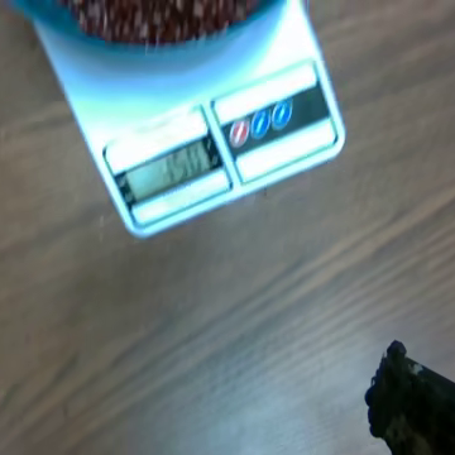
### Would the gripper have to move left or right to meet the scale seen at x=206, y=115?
right

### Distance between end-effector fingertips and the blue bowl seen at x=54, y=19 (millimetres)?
179

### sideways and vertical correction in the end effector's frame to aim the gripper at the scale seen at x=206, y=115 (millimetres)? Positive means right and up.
12, 23

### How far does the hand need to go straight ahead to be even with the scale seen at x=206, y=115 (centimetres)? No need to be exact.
19

